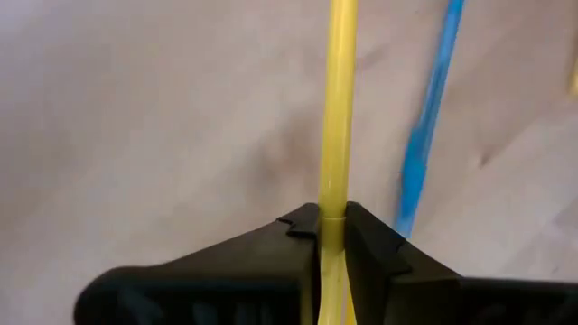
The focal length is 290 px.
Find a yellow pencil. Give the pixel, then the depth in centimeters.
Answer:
(340, 108), 9.9 centimeters

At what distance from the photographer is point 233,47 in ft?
0.556

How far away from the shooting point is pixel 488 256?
0.163 m

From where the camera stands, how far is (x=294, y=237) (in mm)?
75

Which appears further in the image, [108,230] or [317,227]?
[108,230]

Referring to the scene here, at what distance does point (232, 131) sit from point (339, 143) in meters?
0.081

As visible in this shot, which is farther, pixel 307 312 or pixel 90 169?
pixel 90 169

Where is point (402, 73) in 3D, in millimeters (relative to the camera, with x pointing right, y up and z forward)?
(66, 55, 175)

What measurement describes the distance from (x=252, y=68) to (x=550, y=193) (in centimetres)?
19.0

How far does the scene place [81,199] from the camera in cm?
15.1

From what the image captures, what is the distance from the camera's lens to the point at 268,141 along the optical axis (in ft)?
0.535

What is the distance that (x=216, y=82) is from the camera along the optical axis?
0.166m

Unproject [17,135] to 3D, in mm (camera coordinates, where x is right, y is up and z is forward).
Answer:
(-145, 16, 153)

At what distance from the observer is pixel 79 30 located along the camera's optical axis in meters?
0.164

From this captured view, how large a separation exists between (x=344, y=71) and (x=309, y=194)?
0.078 meters

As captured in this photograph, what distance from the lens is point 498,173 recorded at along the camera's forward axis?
0.171m

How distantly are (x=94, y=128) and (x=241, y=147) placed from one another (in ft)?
0.262

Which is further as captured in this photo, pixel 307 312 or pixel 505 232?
pixel 505 232
